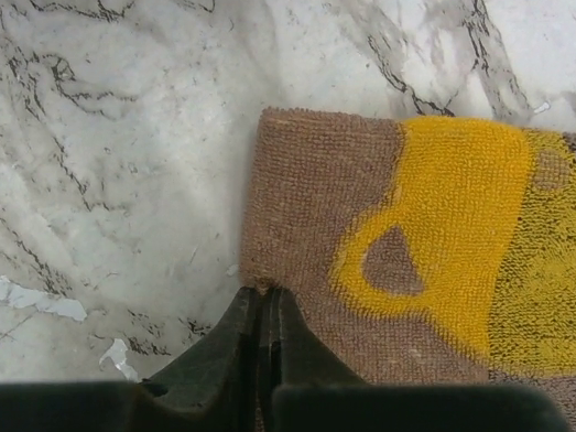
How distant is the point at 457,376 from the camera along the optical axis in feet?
0.518

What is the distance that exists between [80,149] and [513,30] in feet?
0.491

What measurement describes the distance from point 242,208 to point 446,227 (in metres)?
0.065

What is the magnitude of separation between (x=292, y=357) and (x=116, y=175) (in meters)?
0.085

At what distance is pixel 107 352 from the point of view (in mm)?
145

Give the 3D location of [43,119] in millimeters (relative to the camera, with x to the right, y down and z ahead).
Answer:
(-71, -28, 138)

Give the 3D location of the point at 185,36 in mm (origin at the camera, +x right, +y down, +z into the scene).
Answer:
(-31, -54, 146)

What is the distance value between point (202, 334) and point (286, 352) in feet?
0.220

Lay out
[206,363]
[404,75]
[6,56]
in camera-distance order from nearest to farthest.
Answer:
[206,363] < [6,56] < [404,75]

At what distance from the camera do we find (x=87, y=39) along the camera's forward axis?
0.140m

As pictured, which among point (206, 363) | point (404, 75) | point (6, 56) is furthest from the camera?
point (404, 75)

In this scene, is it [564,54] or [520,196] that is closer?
[520,196]

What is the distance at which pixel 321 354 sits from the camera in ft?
0.296

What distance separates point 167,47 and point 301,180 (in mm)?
56

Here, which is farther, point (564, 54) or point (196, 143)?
point (564, 54)

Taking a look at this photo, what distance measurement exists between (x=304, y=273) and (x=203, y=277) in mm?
32

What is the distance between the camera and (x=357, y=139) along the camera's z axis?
0.474 feet

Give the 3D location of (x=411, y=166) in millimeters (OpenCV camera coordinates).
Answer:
(38, -15, 147)

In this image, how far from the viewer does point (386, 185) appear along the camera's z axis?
148 millimetres

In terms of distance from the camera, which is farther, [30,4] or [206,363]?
[30,4]

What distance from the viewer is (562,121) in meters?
0.175

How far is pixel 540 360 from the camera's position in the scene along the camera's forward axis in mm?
162

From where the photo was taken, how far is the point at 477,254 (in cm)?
15.4
